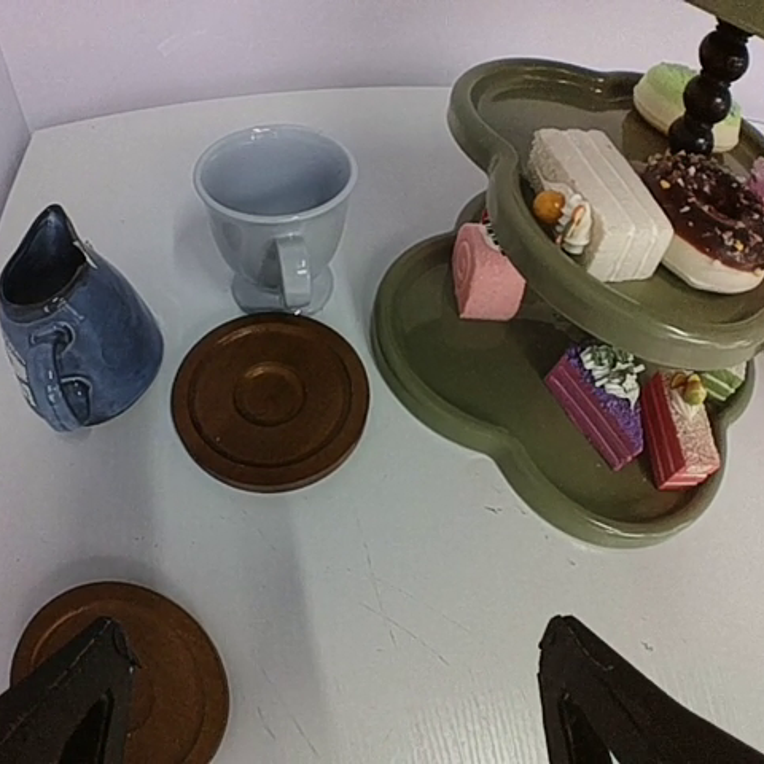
**If the goal is to get the dark-blue cup nearer the photo's vertical midline, should I tap its left or right side?**
Left

**To approach the dark-blue cup from its side facing away from the gripper, should you come in from the right or left, in the camera's view?**
Left

